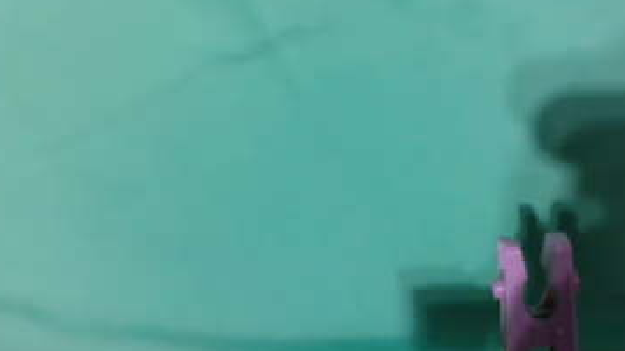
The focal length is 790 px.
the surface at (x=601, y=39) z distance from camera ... 28.9 cm.
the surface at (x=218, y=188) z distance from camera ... 31.6 cm.
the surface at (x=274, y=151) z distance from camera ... 31.1 cm.
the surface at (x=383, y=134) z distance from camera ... 30.4 cm.
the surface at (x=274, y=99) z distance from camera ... 30.8 cm.
